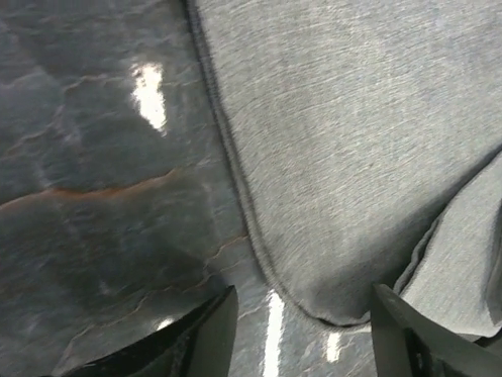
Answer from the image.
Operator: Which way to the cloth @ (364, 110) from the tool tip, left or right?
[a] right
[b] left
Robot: [a]
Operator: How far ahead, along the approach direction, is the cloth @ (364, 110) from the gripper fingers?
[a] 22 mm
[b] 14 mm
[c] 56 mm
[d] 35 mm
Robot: [c]
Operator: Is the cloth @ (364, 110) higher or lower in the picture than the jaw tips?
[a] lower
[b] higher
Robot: [b]
